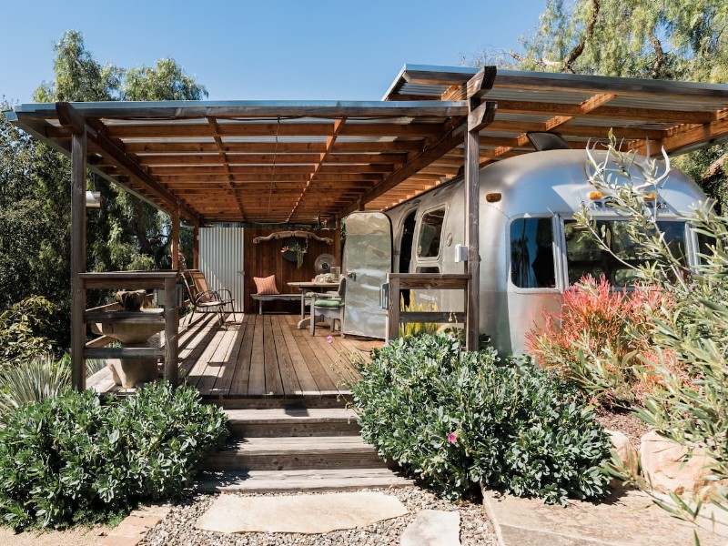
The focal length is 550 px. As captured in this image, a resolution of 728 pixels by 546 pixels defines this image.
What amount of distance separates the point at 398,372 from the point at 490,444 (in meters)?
0.95

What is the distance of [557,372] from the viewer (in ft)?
14.8

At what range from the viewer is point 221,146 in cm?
594

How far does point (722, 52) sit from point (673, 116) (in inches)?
258

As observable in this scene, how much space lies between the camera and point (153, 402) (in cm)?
404

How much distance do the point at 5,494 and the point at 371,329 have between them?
4.85 meters

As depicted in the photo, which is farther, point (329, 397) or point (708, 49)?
point (708, 49)

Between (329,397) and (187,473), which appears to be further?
(329,397)

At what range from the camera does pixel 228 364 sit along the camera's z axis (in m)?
6.02

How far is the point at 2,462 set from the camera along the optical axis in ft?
11.7

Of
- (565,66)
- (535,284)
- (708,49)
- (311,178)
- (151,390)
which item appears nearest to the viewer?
(151,390)

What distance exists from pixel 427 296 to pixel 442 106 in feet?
9.00

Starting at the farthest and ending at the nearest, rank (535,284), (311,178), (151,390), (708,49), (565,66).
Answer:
(565,66) > (708,49) > (311,178) > (535,284) > (151,390)

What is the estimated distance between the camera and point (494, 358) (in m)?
4.45

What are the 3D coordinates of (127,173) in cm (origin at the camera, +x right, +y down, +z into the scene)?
(-279, -118, 648)

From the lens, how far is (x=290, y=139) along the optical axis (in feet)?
20.2

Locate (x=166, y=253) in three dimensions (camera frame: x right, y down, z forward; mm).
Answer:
(-6760, -671, 18859)

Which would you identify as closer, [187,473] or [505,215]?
[187,473]

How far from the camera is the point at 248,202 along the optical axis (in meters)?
11.0

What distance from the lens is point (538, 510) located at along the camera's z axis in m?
3.26

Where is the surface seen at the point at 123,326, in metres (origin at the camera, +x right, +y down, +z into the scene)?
(-2.13, 0.47, 4.86)

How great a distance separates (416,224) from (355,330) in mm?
1748

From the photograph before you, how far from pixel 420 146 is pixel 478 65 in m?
12.5
